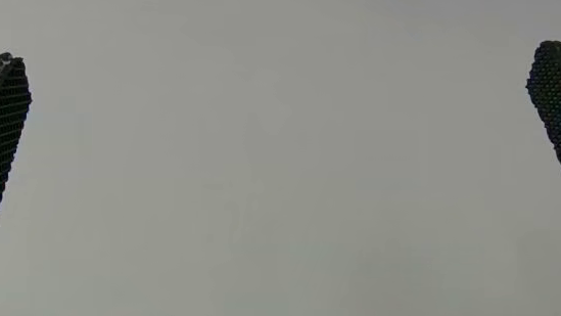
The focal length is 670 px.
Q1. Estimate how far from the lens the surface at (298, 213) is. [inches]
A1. About 11.4 in.

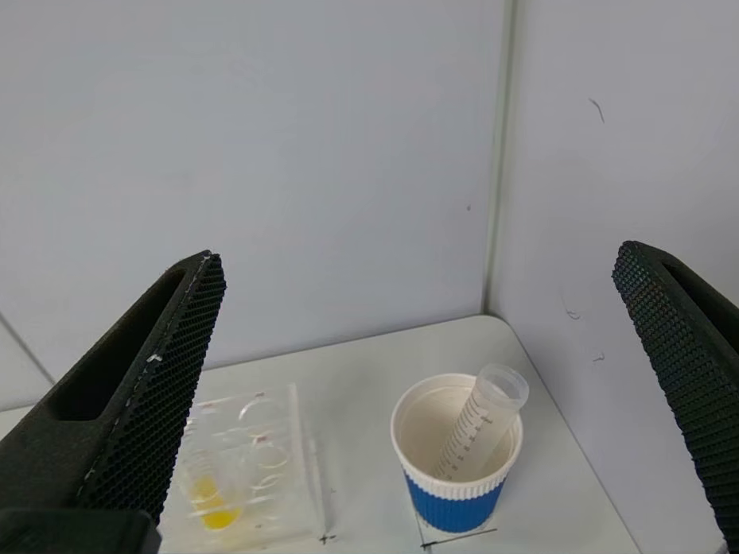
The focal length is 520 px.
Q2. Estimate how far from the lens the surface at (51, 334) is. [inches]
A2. About 16.6 in.

